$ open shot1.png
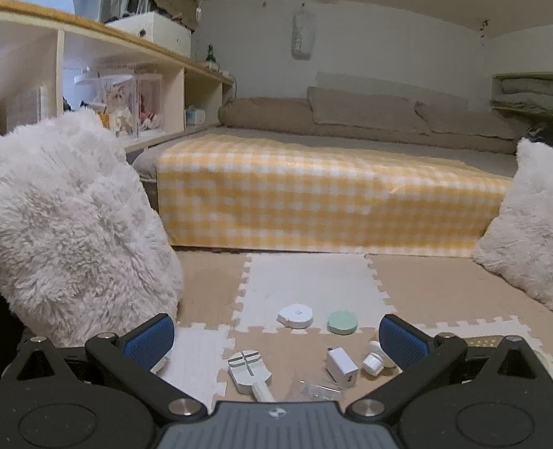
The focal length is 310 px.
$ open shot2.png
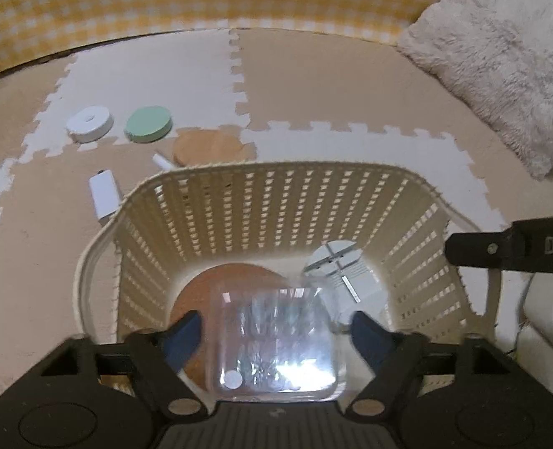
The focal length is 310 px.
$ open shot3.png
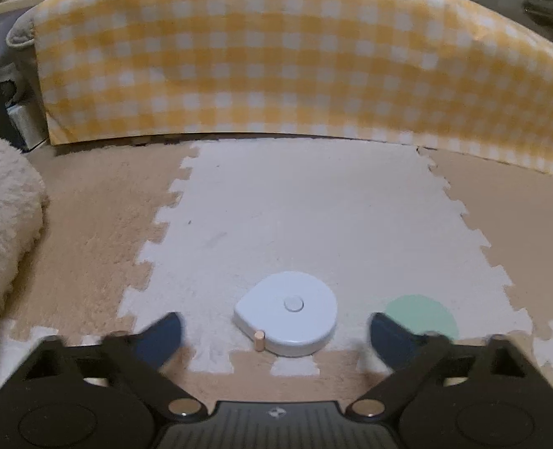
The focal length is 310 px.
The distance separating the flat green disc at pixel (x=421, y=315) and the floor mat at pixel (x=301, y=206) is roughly 14.0 cm.
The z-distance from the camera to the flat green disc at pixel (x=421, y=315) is 16.7 cm.
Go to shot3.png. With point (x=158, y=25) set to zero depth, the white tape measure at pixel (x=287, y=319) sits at -11.2 cm.
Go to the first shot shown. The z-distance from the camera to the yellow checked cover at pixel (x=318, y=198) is 69.4 cm.
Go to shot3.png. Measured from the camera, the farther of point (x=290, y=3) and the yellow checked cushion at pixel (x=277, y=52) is the yellow checked cushion at pixel (x=277, y=52).
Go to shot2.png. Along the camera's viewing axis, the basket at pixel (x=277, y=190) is 18.4 cm out.
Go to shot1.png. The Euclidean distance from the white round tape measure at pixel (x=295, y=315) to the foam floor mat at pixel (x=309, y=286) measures 12.0 cm.
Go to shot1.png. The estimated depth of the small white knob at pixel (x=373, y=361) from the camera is 38.2 cm.
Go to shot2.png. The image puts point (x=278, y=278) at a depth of 22.6 cm.
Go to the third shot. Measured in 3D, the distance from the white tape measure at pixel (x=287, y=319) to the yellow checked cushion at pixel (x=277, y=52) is 27.8 cm.
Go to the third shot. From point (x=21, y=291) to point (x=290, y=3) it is 36.3 cm.
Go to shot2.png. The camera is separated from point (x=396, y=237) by 21.5 cm.
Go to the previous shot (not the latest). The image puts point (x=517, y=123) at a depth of 35.7 cm.
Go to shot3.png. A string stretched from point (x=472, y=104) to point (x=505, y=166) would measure 11.9 cm.
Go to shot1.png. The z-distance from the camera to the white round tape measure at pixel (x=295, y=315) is 50.5 cm.
